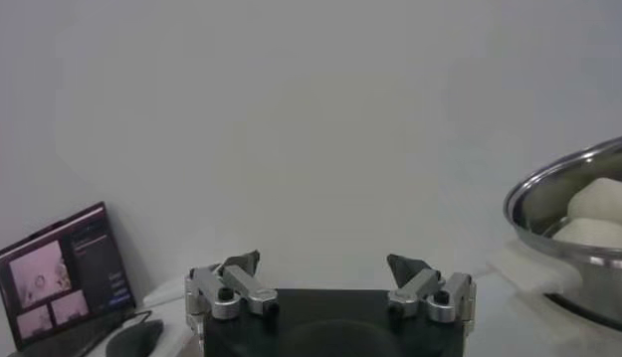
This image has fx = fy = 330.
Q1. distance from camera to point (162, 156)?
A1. Roughly 0.717 metres from the viewpoint.

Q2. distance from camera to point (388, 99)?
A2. Roughly 0.617 metres from the viewpoint.

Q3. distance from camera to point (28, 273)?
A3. Roughly 0.780 metres from the viewpoint.

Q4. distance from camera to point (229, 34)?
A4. Roughly 0.651 metres from the viewpoint.

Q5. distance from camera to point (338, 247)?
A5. Roughly 0.678 metres from the viewpoint.

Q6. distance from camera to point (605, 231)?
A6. Roughly 0.310 metres from the viewpoint.

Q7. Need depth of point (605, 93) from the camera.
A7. 0.538 metres, roughly.

